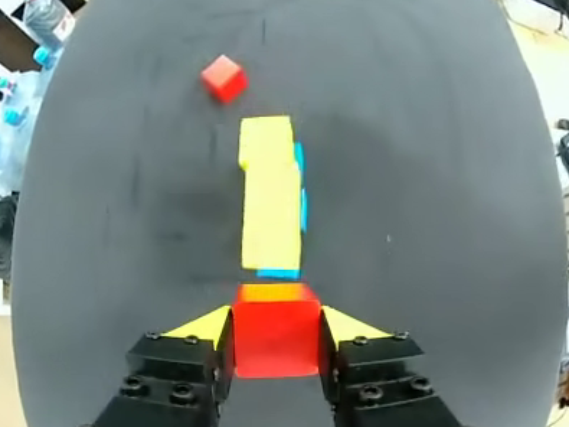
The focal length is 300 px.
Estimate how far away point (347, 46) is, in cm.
29.6
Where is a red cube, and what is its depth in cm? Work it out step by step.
Location: (223, 77)
Opposite edges: (209, 92), (239, 66)
Apparent size = √((239 − 209)² + (92 − 66)²) = 40 px
Physical size ≈ 3.7 cm
Depth = focal length × physical size / apparent size = 300 × 3.7 / 40 = 27.8 cm
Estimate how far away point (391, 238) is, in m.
0.244
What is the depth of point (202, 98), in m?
0.302
